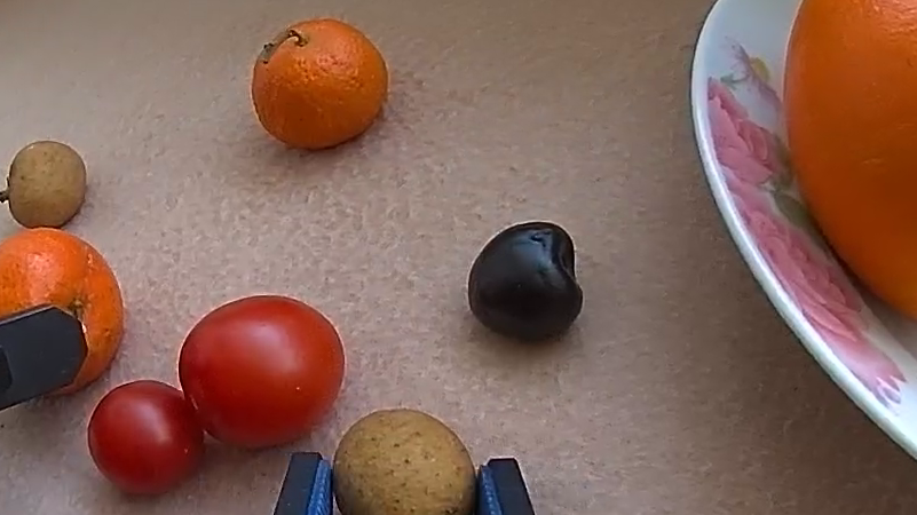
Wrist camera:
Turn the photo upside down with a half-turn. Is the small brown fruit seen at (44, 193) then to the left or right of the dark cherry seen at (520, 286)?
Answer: right
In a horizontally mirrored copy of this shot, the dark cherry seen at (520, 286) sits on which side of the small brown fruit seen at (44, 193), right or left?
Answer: left
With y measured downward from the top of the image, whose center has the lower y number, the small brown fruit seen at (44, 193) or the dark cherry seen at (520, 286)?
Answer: the small brown fruit
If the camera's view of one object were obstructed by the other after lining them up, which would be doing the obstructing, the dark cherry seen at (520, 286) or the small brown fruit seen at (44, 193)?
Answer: the dark cherry
